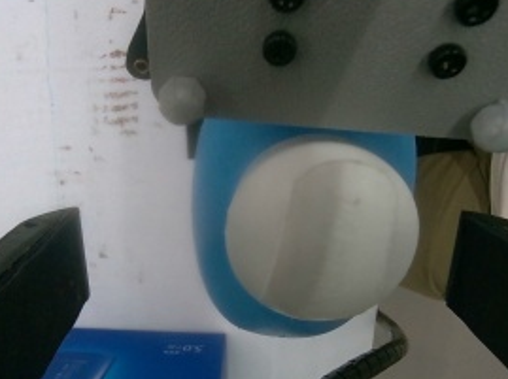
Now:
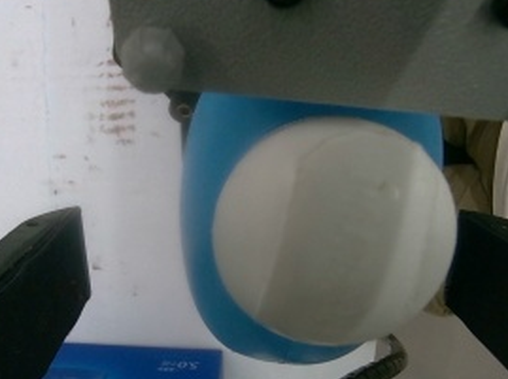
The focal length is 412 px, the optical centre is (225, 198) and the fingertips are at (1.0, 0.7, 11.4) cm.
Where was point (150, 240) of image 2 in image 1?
[154, 228]
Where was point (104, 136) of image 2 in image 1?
[108, 127]
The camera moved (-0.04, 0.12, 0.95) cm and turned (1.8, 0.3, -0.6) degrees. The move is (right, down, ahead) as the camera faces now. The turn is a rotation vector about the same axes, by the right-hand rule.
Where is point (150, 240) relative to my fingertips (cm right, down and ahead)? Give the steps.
Match in image 1: (154, 228)
Lens distortion: small
Without the rotation = (154, 228) rotated by (-1.8, -0.3, 0.6) degrees = (151, 240)
Shift in x = 151 - 150 = 1 px, too small to triangulate
Depth: about 36.3 cm
Right of the camera = (x - centre x) * depth / focal length = (150 - 225) * 36.3 / 412 = -6.6 cm
Down from the camera = (y - centre y) * depth / focal length = (240 - 198) * 36.3 / 412 = 3.7 cm
Offset = (right, down, depth) - fingertips = (-6.6, 3.7, 36.3) - (1.0, 0.7, 11.4) = (-7.6, 3.0, 24.9) cm
Between the fingers? no
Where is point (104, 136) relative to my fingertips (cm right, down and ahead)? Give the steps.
Match in image 1: (108, 127)
Lens distortion: small
Without the rotation = (108, 127) rotated by (-1.8, -0.3, 0.6) degrees = (107, 139)
Shift in x = 107 - 104 = 3 px, too small to triangulate
Depth: about 35.1 cm
Right of the camera = (x - centre x) * depth / focal length = (104 - 225) * 35.1 / 412 = -10.3 cm
Down from the camera = (y - centre y) * depth / focal length = (136 - 198) * 35.1 / 412 = -5.3 cm
Offset = (right, down, depth) - fingertips = (-10.3, -5.3, 35.1) - (1.0, 0.7, 11.4) = (-11.3, -6.0, 23.7) cm
Between the fingers? no
